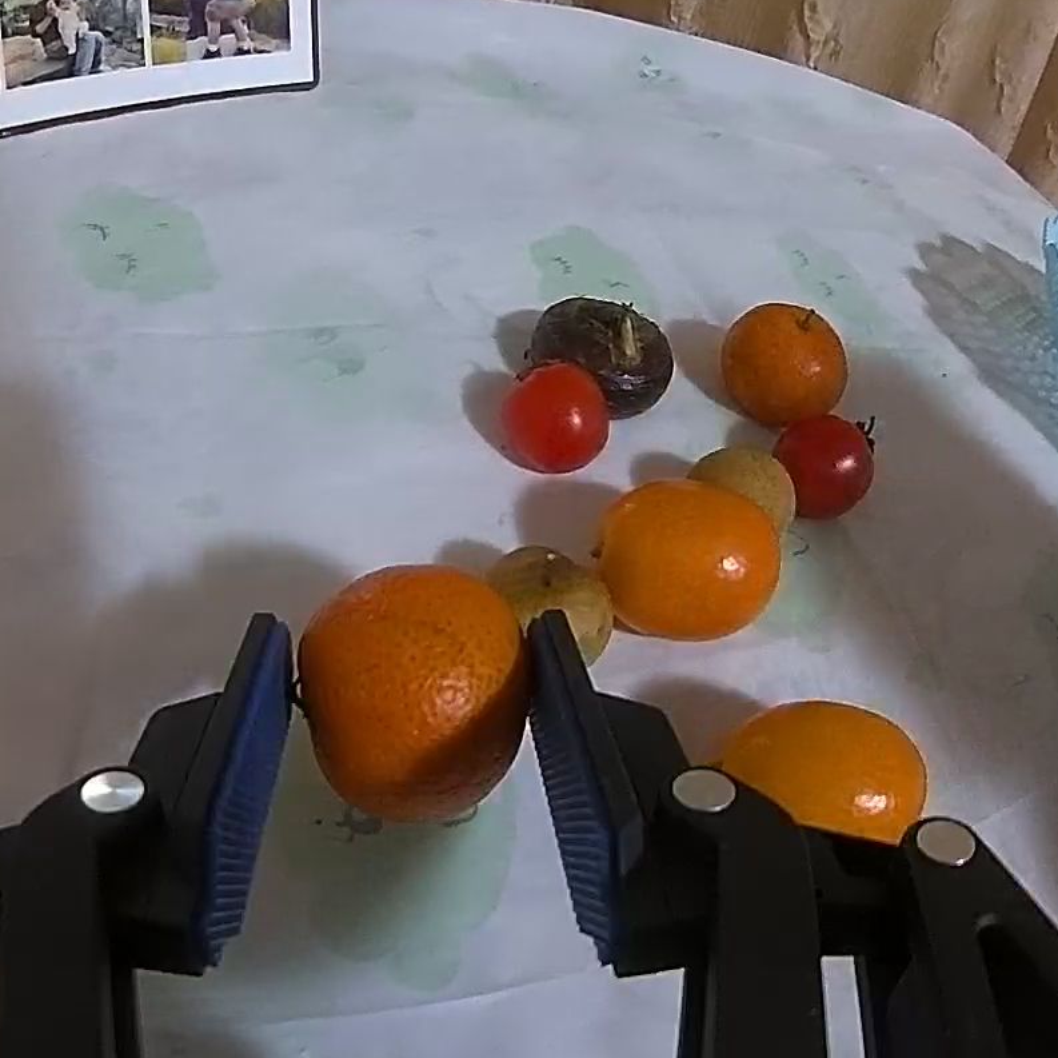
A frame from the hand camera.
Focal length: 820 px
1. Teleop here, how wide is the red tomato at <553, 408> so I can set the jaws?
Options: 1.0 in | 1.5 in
1.0 in
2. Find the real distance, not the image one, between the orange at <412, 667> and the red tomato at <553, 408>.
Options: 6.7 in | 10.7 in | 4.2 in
4.2 in
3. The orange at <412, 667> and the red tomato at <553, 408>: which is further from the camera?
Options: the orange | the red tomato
the red tomato
